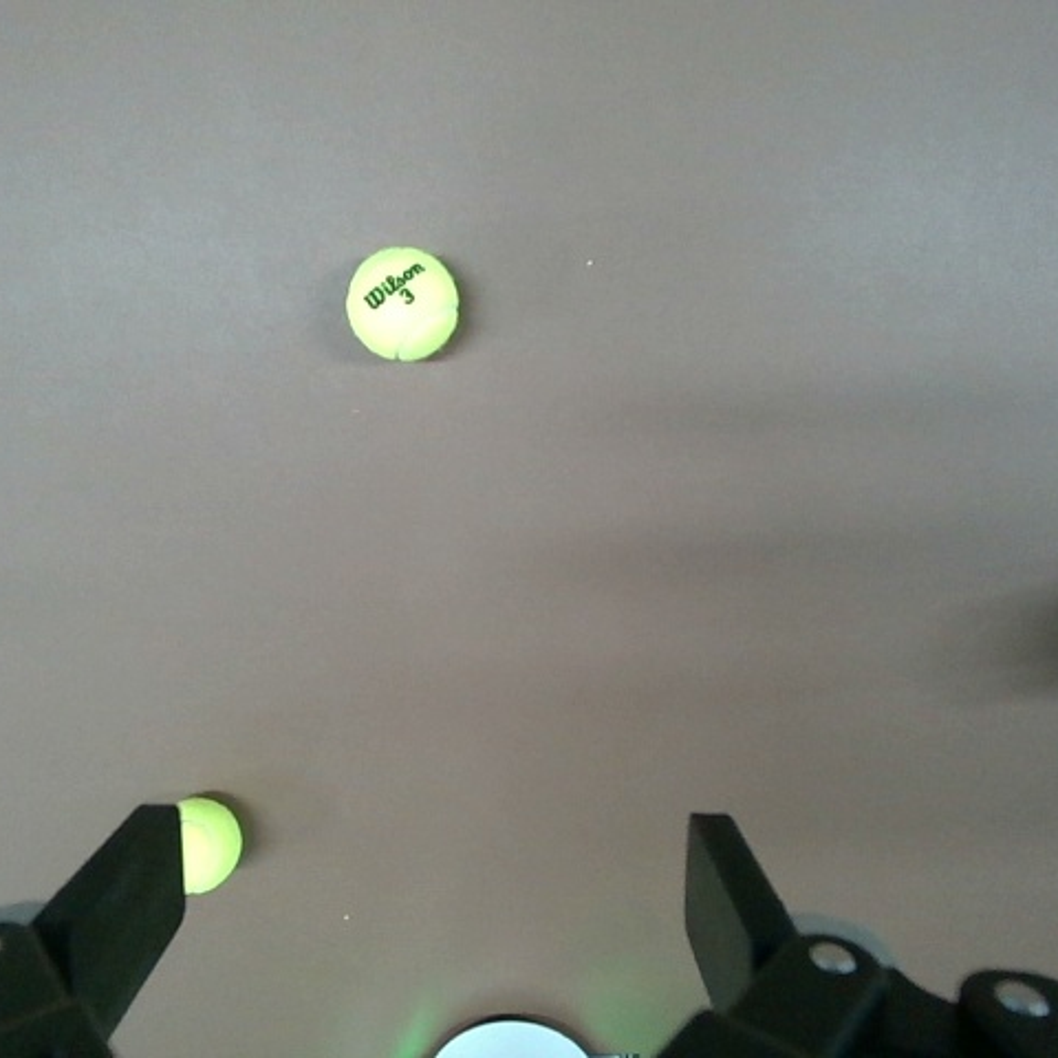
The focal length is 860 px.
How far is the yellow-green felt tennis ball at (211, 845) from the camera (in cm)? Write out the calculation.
Actual span ≈ 6.4 cm
Opposite edges: (207, 798), (215, 888)
Span in pixels = √((215 - 207)² + (888 - 798)²) = 90 px
Depth = focal length · actual span / span in pixels = 860 · 6.4 / 90 = 61.2 cm
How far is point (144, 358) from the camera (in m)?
0.575
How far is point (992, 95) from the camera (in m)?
0.531
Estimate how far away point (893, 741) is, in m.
0.636
